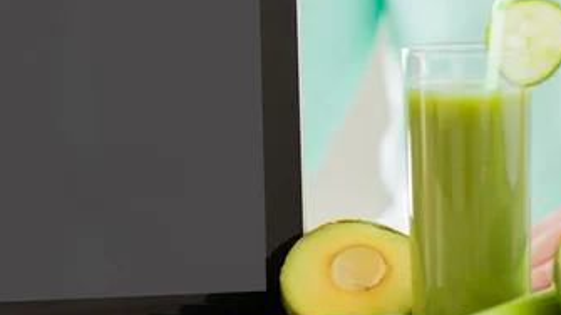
teleop here, will the glass of green smoothie fit between the pads at 1 inch open?
=> no
At what distance from the camera does the tablet computer appear (inches)? Digits only.
=> 34.1
How long is the glass of green smoothie at its longest point (inches)? Digits only.
=> 5.2
What is the distance between the tablet computer located at column 108, row 92 and the glass of green smoothie located at column 466, row 181, measured point to point (inches)? Digits only.
=> 7.4
